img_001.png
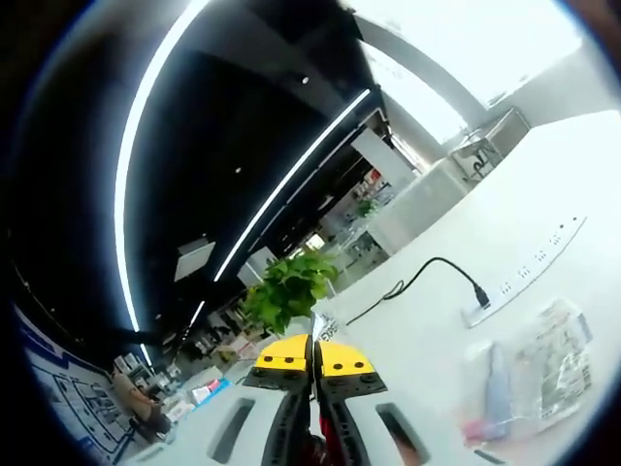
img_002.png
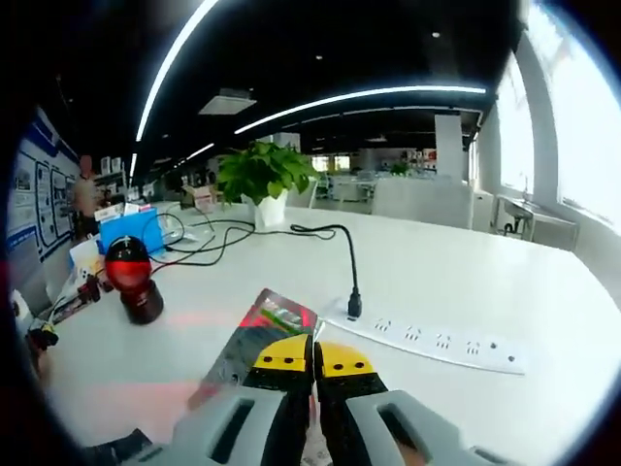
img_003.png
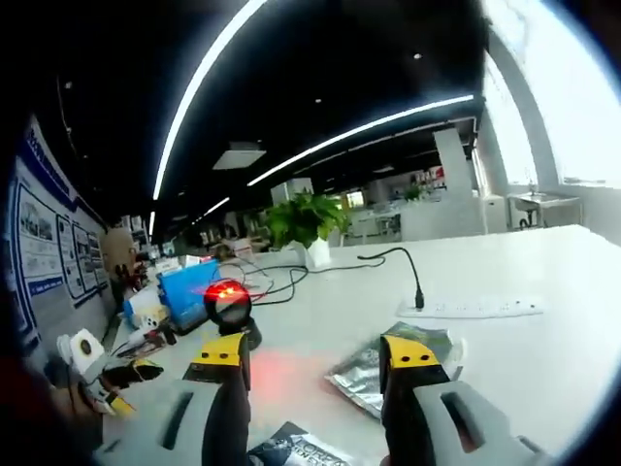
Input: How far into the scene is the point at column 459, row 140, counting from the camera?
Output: 3.81m
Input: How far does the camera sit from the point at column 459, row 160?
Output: 3.93m
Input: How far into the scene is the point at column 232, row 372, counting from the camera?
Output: 0.07m
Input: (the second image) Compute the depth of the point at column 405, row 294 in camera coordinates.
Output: 0.30m
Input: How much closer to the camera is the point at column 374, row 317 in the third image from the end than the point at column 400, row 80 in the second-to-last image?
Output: 1.95m
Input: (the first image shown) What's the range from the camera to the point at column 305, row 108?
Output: 2.58m
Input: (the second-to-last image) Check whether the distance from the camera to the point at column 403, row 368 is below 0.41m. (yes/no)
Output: yes
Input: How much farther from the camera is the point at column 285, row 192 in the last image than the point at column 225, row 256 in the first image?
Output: 1.09m
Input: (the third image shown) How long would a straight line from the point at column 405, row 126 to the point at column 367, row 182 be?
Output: 2.01m
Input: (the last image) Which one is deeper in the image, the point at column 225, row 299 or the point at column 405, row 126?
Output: the point at column 405, row 126
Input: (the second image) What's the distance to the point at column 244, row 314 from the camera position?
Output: 0.27m
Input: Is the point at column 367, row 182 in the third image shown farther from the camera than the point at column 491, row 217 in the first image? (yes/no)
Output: yes
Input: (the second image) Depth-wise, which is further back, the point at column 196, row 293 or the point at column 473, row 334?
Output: the point at column 196, row 293
